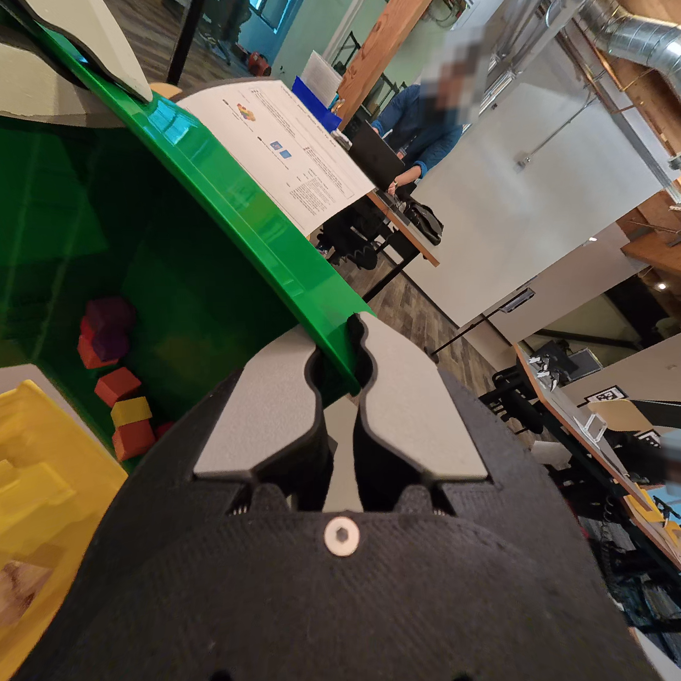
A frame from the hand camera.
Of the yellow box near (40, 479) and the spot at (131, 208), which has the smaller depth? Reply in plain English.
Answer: In the depth comparison of the yellow box near (40, 479) and the spot at (131, 208), the closer one is the spot at (131, 208).
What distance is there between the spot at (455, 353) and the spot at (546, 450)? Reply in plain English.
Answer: Straight-line distance, the spot at (455, 353) to the spot at (546, 450): 1579 mm.
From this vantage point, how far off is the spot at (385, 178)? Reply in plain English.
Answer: Seen from the camera, the spot at (385, 178) lies at a depth of 1671 mm.
